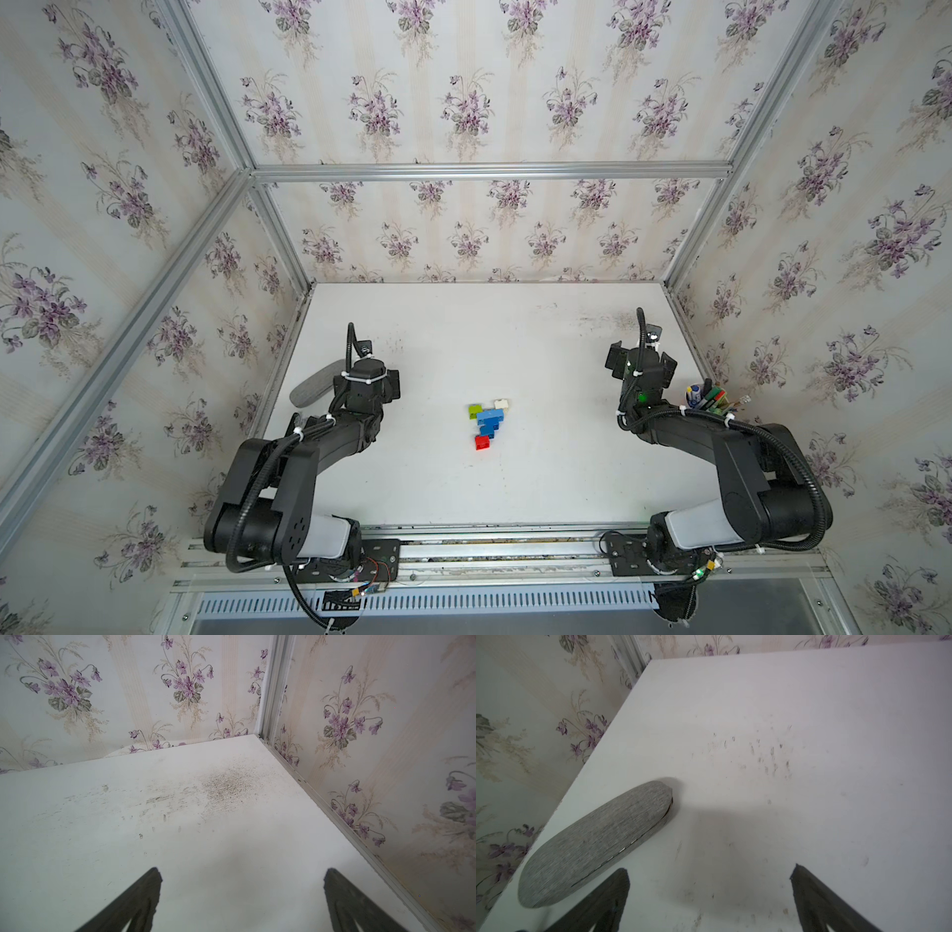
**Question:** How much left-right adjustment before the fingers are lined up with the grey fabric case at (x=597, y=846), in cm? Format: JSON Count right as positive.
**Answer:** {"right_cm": -11.3}

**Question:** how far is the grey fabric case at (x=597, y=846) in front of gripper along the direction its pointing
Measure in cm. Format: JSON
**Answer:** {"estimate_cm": 5.7}

